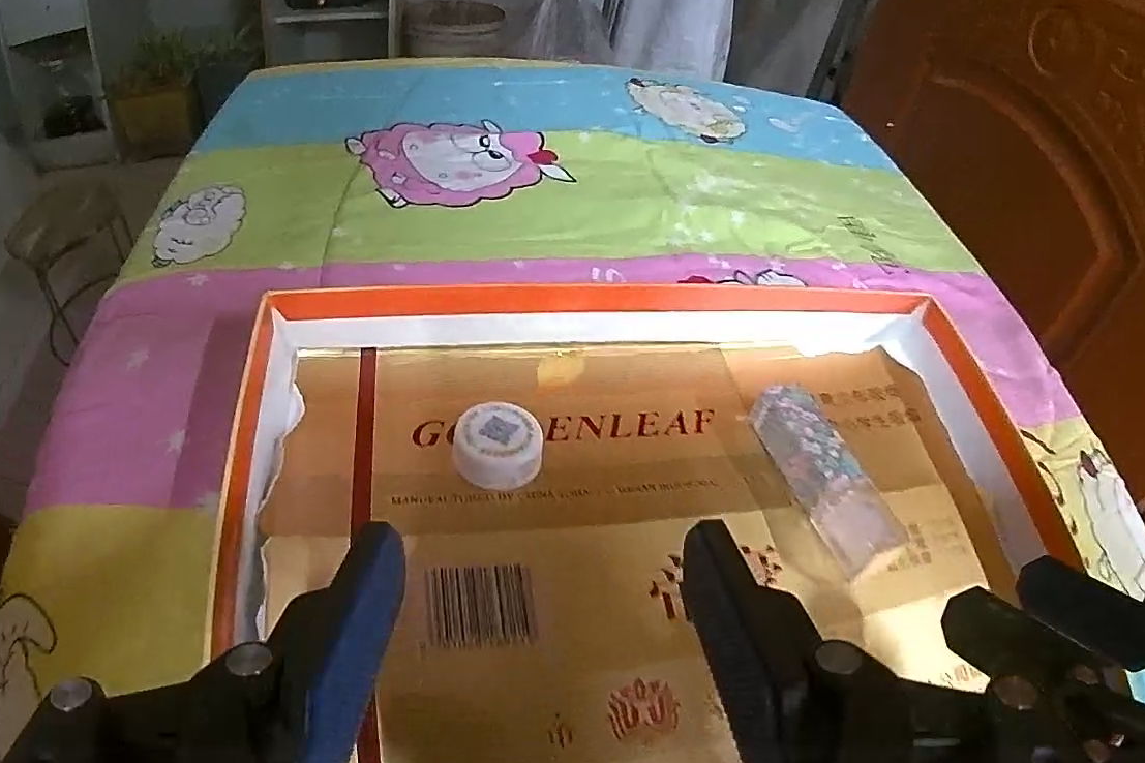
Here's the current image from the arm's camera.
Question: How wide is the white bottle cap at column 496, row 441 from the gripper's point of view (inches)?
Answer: 1.2

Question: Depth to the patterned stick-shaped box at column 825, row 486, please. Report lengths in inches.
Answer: 8.0

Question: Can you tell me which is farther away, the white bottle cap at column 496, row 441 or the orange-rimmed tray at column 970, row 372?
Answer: orange-rimmed tray

